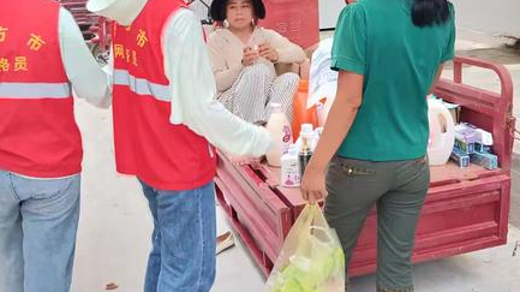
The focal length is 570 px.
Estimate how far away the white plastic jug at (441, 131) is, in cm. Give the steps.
Opposite edges: (440, 99), (440, 165)
True span ≈ 29.9 cm
Apparent span = 165 - 99 = 66 px
Distance from the camera = focal length * true span / apparent span = 570 * 29.9 / 66 = 258.2 cm
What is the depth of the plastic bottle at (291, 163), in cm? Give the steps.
Opposite edges: (290, 144), (290, 187)
True span ≈ 18.8 cm
Apparent span = 187 - 144 = 43 px
Distance from the camera = focal length * true span / apparent span = 570 * 18.8 / 43 = 249.2 cm
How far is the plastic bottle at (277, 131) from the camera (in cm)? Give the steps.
Opposite edges: (278, 103), (278, 166)
True span ≈ 31.0 cm
Apparent span = 166 - 103 = 63 px
Distance from the camera = focal length * true span / apparent span = 570 * 31.0 / 63 = 280.5 cm
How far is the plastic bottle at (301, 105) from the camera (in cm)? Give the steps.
Opposite edges: (300, 78), (295, 139)
True span ≈ 33.9 cm
Apparent span = sqrt((300 - 295)^2 + (139 - 78)^2) = 61 px
Distance from the camera = focal length * true span / apparent span = 570 * 33.9 / 61 = 316.8 cm
